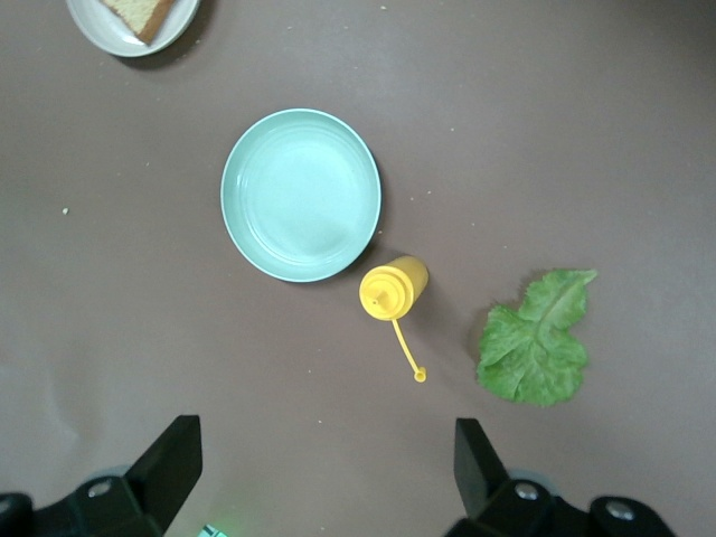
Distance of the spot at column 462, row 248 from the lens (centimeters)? 48.8
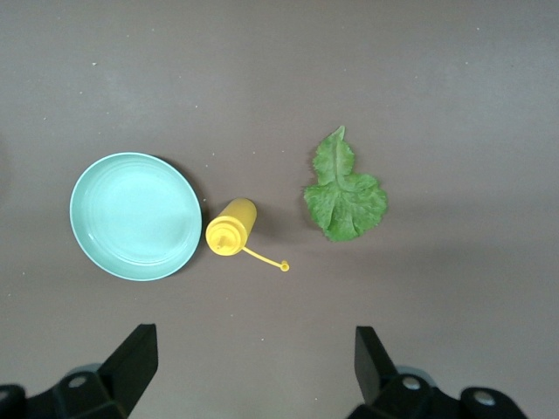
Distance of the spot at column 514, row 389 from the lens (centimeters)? 58.9
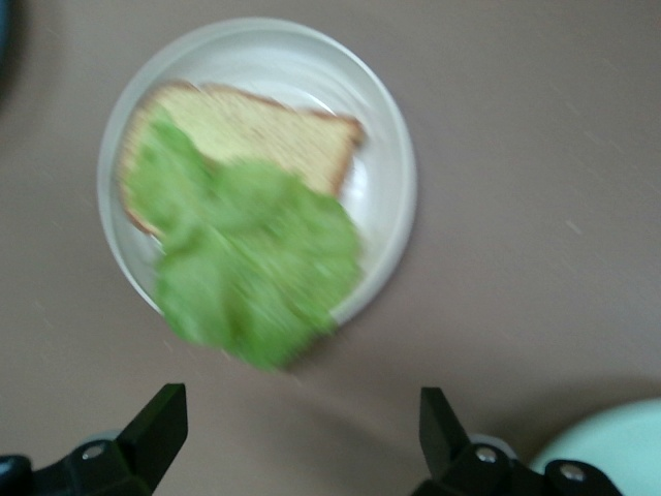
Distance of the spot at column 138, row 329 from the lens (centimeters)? 28.2
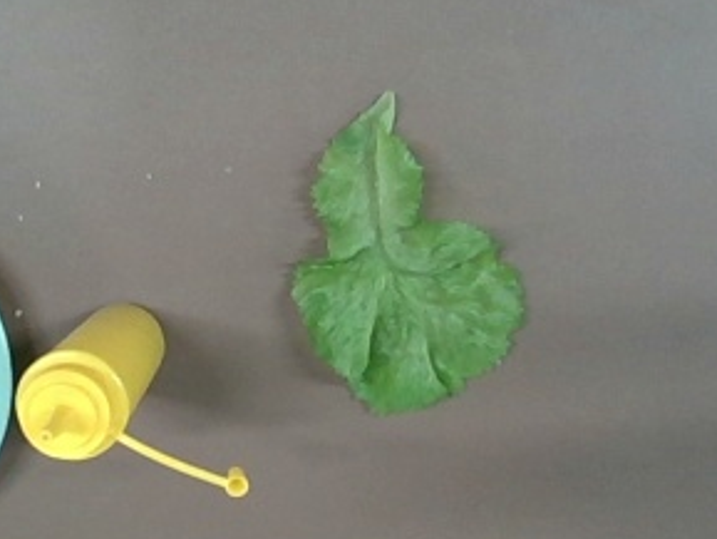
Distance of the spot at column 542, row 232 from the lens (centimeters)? 54.3
